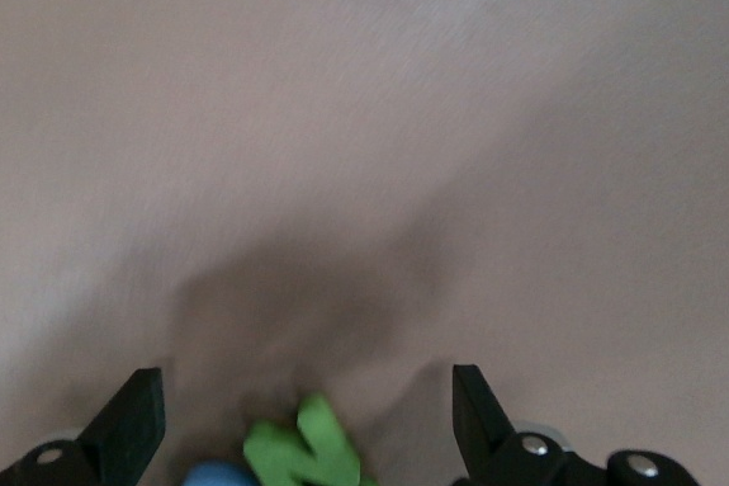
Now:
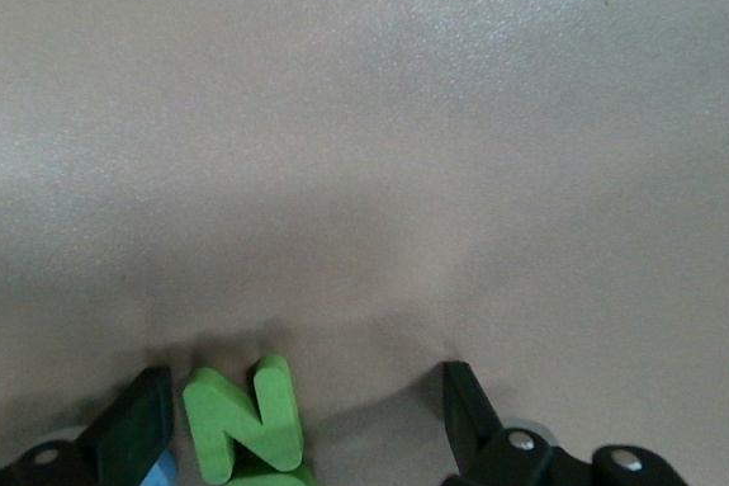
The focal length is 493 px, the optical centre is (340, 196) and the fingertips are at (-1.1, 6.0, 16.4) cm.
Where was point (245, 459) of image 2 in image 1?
out of view
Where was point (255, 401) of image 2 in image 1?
[305, 440]
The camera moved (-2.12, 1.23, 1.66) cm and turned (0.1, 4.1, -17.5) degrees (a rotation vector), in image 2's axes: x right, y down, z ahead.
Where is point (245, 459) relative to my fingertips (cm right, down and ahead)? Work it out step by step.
In image 1: out of view, so can't triangulate
Estimated depth ≈ 14.7 cm
Right of the camera ≈ -2.9 cm
Down from the camera ≈ 8.0 cm
From the fingertips = (right, down, depth) - fingertips = (-2.9, 8.0, 14.7) - (-1.1, 6.0, 16.4) = (-1.8, 2.0, -1.7) cm
If I closed now, would that point be between the fingertips? maybe
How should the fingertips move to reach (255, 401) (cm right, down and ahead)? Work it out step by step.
In image 1: (305, 440)
Lens distortion: small
Without the rotation = (305, 440) rotated by (-0.1, -4.1, 17.5) degrees = (197, 417)
Parallax in x = 197 - 255 = -58 px
Pixels from centre = 197 - 340 = -143 px
Depth = (focal length × move right - pixels from centre × move ahead) / parallax = (493 × (-2.12) - (-143) × 1.66) / (-58) = (-1045.16 - (-237.38)) / (-58) = -807.78 / (-58) = 13.9 cm
Right of the camera = (x - centre x) × depth / focal length = (255 - 340) × 13.9 / 493 = -2.4 cm
Down from the camera = (y - centre y) × depth / focal length = (401 - 196) × 13.9 / 493 = 5.8 cm
From the fingertips = (right, down, depth) - fingertips = (-2.4, 5.8, 13.9) - (-1.1, 6.0, 16.4) = (-1.3, -0.2, -2.5) cm
If I closed now, would that point be between the fingertips? yes
